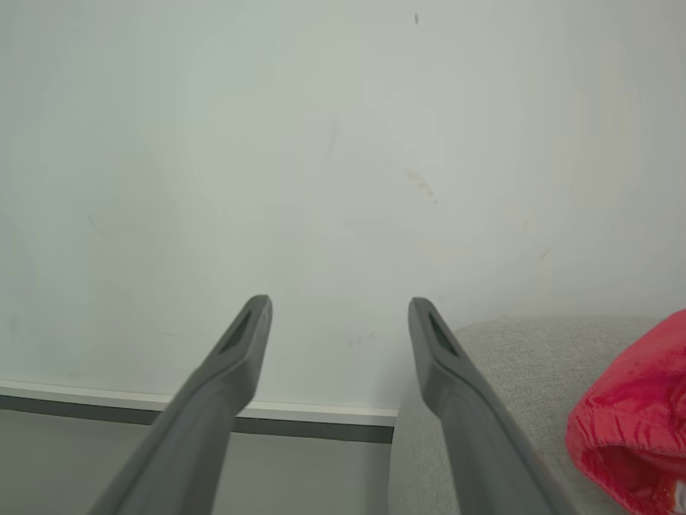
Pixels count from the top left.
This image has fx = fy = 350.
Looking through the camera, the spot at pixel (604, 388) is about 15.0 centimeters away.
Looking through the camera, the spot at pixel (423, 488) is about 24.0 centimeters away.
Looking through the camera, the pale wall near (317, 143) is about 37.9 centimeters away.
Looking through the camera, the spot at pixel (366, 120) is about 36.8 centimeters away.
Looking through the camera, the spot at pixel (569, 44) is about 33.0 centimeters away.
